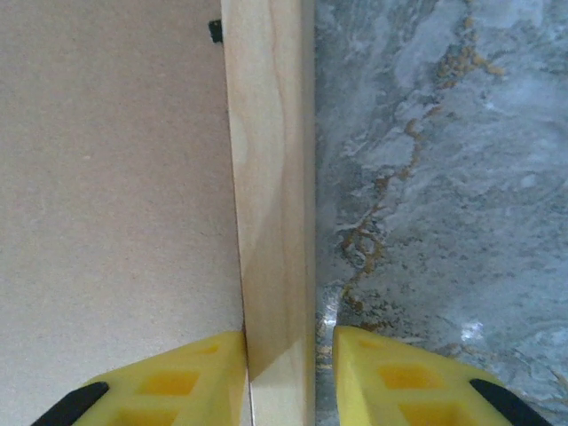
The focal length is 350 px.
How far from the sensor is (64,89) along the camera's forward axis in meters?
0.095

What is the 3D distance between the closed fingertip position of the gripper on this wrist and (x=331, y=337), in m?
0.013

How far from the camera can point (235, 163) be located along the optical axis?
2.93 inches

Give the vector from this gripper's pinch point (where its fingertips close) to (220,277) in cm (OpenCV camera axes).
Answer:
(-2.0, -1.7, 0.8)

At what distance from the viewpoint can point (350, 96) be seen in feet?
0.251

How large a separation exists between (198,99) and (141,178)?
0.029 meters

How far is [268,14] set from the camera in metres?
0.065

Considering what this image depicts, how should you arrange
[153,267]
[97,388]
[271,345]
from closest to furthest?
[97,388]
[271,345]
[153,267]

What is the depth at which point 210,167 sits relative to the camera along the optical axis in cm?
9.1

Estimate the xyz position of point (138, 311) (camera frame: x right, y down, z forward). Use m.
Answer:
(-0.049, 0.032, 0.114)

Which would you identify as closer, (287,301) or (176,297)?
(287,301)

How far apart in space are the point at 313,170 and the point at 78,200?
0.249 feet

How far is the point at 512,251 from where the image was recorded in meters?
0.078

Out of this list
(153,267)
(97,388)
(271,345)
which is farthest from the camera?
(153,267)

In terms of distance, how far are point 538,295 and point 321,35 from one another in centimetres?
7.7

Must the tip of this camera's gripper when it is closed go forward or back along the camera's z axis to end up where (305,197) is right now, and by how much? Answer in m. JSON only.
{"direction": "back", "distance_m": 0.020}

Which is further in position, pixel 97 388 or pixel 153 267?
pixel 153 267

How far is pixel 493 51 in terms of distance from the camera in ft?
0.221

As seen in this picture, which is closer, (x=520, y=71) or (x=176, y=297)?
(x=520, y=71)

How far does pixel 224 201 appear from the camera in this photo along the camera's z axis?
9.3 centimetres

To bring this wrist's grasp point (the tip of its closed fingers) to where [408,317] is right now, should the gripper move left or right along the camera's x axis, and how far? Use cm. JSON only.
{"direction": "right", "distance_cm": 3.1}

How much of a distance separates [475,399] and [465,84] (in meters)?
0.059

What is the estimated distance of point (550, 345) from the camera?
82mm

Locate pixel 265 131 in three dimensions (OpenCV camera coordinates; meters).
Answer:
(-0.004, -0.017, 0.071)

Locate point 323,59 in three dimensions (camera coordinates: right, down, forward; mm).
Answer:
(8, -34, 76)

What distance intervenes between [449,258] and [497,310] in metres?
0.018
